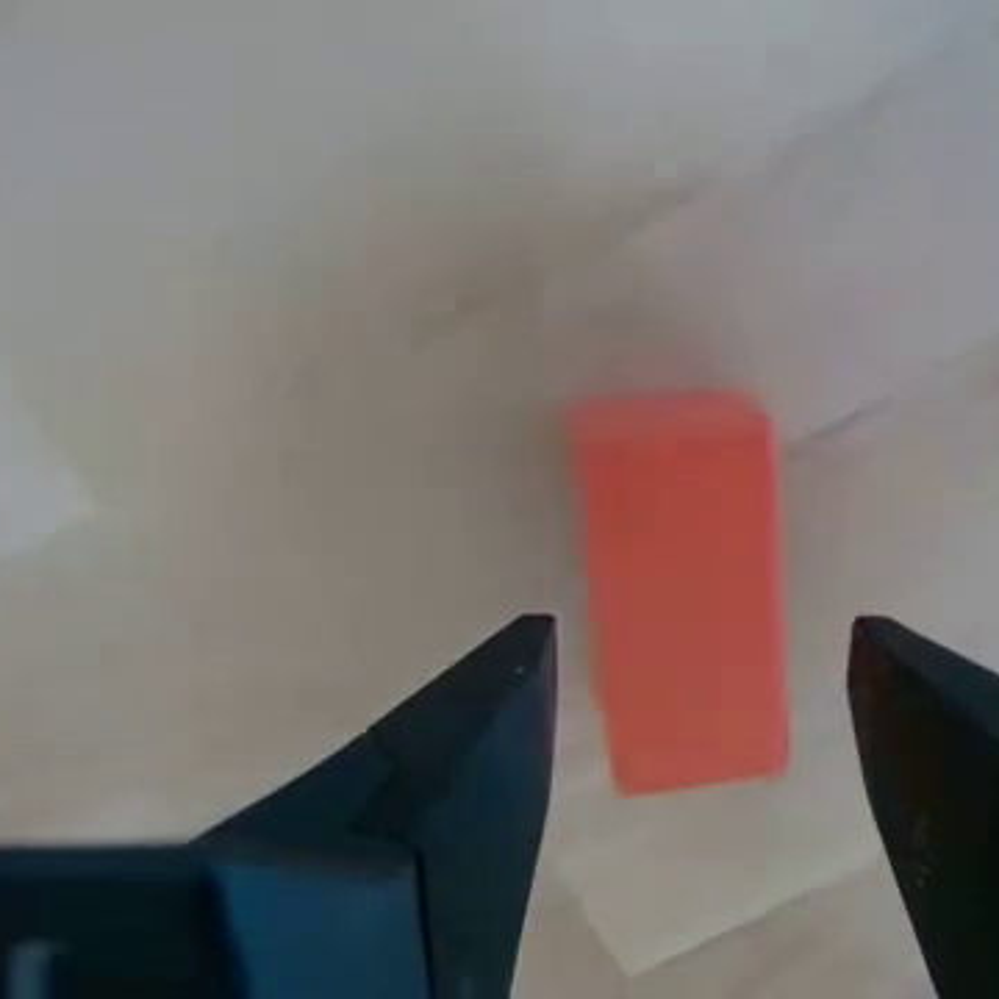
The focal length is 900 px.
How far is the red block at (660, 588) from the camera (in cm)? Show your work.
Actual size ≈ 2.9 cm
Edges: (589, 595), (780, 578)
Apparent size = √((780 − 589)² + (595 − 578)²) = 192 px
Depth = focal length × actual size / apparent size = 900 × 2.9 / 192 = 13.6 cm
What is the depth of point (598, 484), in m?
0.130
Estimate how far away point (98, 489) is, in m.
0.151
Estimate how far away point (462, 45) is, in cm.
13.6
